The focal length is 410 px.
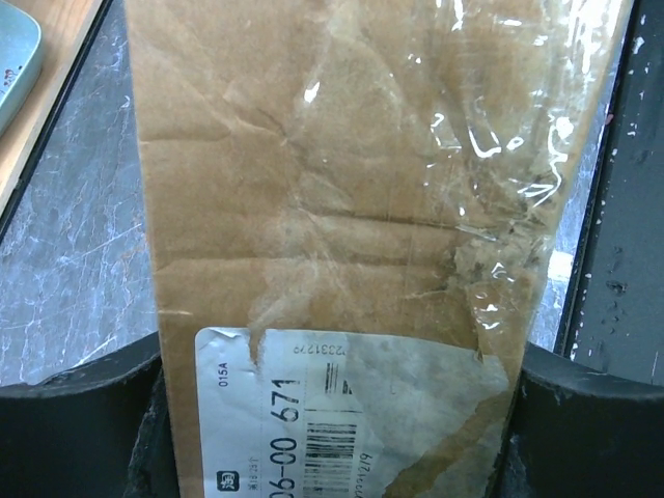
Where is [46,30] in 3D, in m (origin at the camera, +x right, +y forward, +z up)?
(-0.279, 0.385, 0.210)

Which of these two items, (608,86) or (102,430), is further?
(608,86)

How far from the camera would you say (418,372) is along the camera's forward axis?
7.4 centimetres

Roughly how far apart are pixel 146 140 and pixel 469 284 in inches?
2.27

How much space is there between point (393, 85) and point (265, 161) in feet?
0.074

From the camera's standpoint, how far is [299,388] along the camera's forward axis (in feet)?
0.240

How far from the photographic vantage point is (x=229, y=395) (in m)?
0.076

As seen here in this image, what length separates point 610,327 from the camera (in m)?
0.221

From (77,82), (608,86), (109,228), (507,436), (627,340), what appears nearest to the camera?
(507,436)

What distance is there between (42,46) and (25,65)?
2.3cm

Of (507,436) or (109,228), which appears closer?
(507,436)

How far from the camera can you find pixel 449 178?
6.5cm

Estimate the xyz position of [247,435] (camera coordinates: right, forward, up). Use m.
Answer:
(-0.018, 0.078, -0.036)

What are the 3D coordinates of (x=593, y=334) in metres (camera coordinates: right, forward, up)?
(0.141, 0.222, -0.046)

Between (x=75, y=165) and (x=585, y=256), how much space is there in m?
0.405

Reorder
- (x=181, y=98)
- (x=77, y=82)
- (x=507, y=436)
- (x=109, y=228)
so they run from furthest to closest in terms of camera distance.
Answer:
(x=77, y=82) → (x=109, y=228) → (x=507, y=436) → (x=181, y=98)

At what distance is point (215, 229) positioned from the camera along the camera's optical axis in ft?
0.221

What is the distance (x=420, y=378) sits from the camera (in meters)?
0.075

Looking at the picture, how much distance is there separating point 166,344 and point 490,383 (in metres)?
0.061

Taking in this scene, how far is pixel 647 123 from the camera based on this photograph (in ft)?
0.781

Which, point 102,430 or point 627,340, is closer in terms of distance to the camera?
point 102,430

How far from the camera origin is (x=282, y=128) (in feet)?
0.203

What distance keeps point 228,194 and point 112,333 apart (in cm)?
29.8
